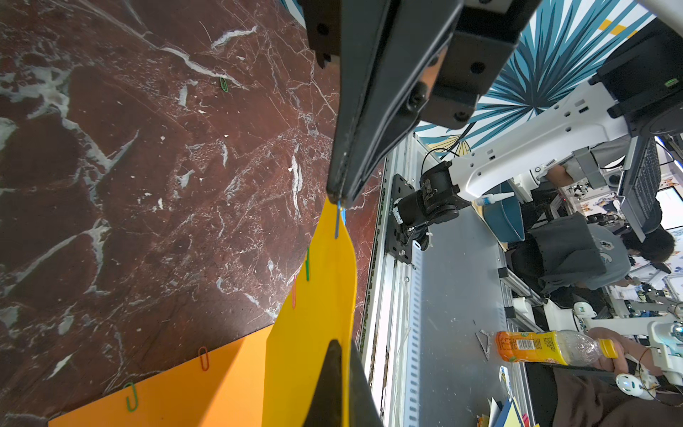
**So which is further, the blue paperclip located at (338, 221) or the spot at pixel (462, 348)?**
spot at pixel (462, 348)

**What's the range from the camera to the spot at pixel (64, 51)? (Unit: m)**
0.251

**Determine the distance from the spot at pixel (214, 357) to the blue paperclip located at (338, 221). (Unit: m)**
0.232

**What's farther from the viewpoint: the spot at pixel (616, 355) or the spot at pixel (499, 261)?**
spot at pixel (499, 261)

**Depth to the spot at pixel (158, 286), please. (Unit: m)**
0.236

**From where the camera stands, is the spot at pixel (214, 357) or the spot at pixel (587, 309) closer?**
spot at pixel (214, 357)

